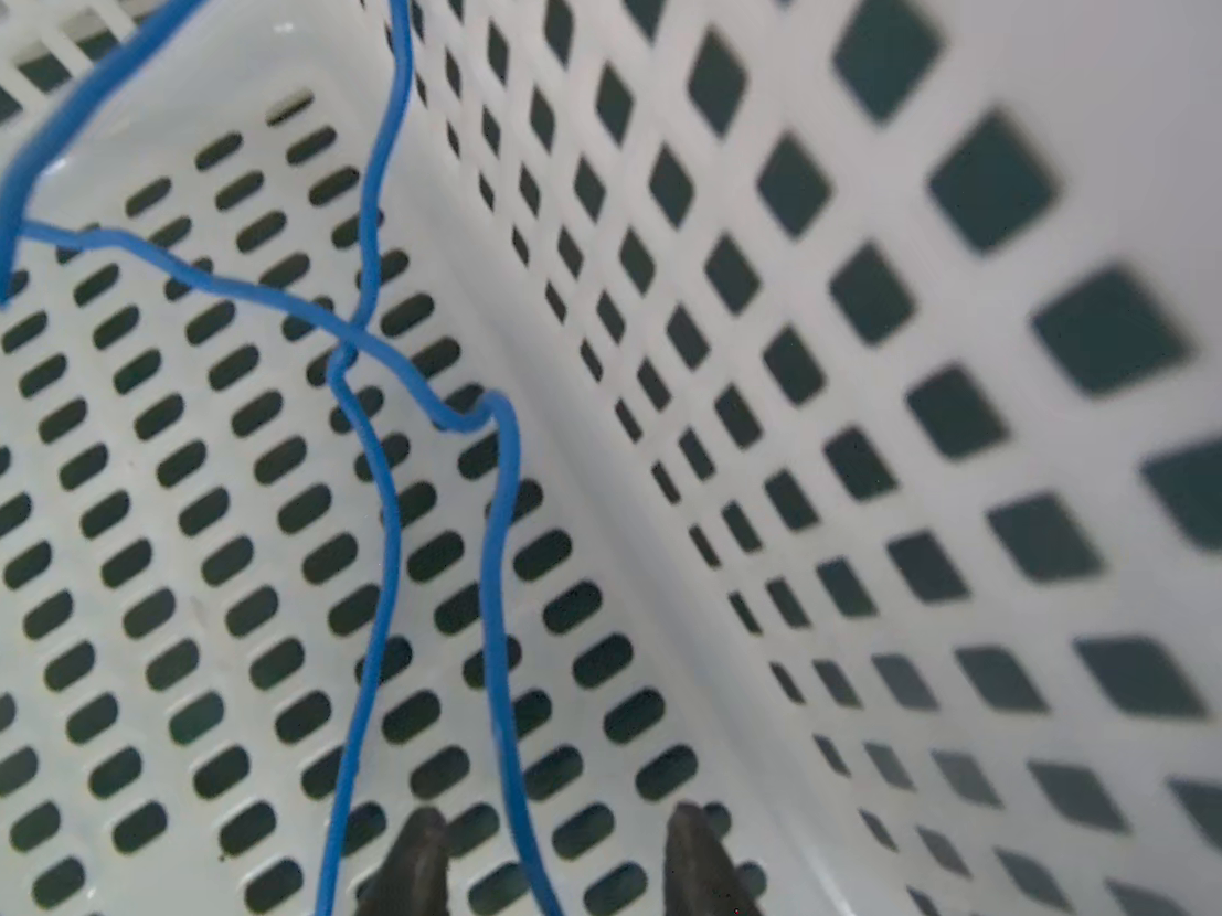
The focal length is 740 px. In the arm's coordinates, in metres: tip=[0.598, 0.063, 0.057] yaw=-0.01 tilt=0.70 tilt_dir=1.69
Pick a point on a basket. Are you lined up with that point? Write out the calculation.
Basket: at (977, 202)
Spot straight below the gripper: (562, 803)
Error right in the image ≈ 0.032 m
Error up in the image ≈ 0.050 m
Image right, in the arm's axes = (cos(yaw), sin(yaw)) = (cos(-0.01), sin(-0.01)) = (1.000, -0.010)
Image up, in the arm's axes = (-sin(yaw), cos(yaw)) = (0.010, 1.000)
Move = error right × image right + error up × image up = 0.032 × (1.000, -0.010) + 0.050 × (0.010, 1.000) = (0.033, 0.050) m
Target = tip + move = (0.598, 0.063) + (0.033, 0.050) = (0.631, 0.113) m
Length of the move = √(0.033² + 0.050²) = 0.060 m
Lined up (within 0.02 m)? 0.060 ≥ 0.02, so no
